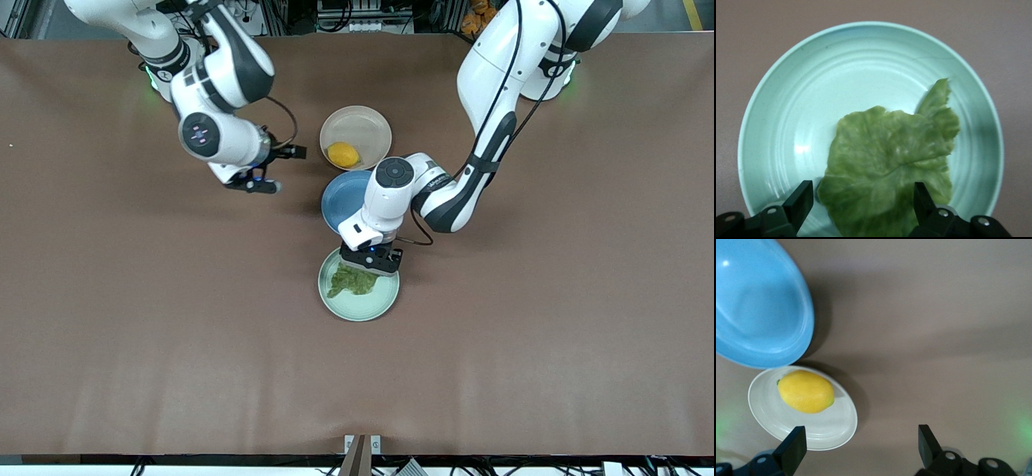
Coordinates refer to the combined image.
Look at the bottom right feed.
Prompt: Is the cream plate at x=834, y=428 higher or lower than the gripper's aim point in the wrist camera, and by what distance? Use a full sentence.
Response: The vertical component of the cream plate at x=834, y=428's offset from the gripper axis, in the wrist image, is 10.7 centimetres down.

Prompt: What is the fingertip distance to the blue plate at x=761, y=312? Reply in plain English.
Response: Distance from the fingertips to the blue plate at x=761, y=312: 22.2 centimetres.

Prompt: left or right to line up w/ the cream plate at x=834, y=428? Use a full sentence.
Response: To bring the tool in line with the cream plate at x=834, y=428, nudge it left.

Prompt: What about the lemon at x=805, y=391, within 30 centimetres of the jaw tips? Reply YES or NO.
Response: YES.

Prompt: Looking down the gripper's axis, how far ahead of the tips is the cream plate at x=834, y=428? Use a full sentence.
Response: Along where the gripper points, the separation between its tips and the cream plate at x=834, y=428 is 21.0 centimetres.

